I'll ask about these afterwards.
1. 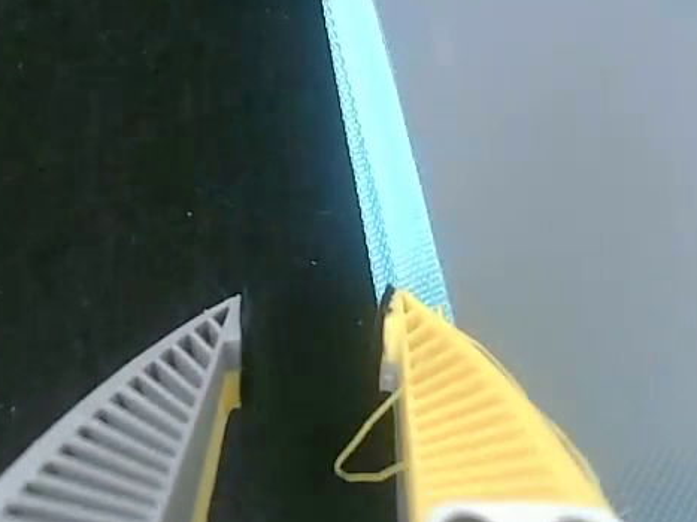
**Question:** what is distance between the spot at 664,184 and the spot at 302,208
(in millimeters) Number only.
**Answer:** 88

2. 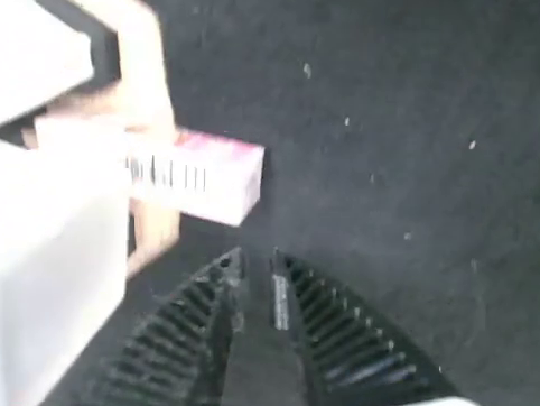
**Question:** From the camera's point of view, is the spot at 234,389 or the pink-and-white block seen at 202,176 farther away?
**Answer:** spot at 234,389

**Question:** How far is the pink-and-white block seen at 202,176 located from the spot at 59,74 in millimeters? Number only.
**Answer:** 43

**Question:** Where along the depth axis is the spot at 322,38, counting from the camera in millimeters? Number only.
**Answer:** 119

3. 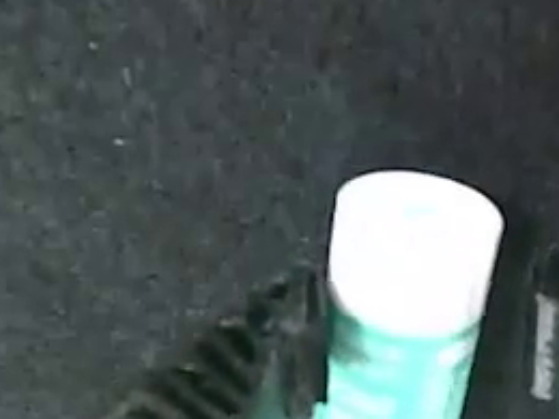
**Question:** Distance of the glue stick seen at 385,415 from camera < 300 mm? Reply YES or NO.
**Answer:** YES.

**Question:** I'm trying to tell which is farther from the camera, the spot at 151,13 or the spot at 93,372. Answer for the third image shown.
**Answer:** spot at 93,372

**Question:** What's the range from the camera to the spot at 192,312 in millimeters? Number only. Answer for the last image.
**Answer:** 135

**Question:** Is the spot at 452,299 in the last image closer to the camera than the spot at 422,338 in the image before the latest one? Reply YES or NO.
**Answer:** YES.

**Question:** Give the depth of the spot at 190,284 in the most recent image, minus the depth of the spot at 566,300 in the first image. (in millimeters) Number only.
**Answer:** -27

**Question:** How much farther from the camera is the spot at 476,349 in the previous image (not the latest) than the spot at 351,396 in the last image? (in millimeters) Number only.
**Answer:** 23

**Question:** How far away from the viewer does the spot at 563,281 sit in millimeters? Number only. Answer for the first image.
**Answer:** 161

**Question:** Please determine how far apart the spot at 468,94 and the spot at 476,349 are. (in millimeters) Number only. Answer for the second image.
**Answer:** 76

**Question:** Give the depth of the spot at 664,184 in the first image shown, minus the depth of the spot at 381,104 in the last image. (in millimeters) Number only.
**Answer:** 50

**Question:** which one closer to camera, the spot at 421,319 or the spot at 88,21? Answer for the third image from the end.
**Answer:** spot at 421,319

